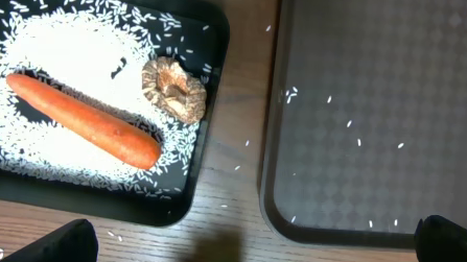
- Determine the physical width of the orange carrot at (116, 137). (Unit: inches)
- Maybe 1.0 inches.
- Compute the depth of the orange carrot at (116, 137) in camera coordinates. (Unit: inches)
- Approximately 10.8 inches.
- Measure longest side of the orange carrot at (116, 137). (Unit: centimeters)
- That's around 14.0 centimeters.
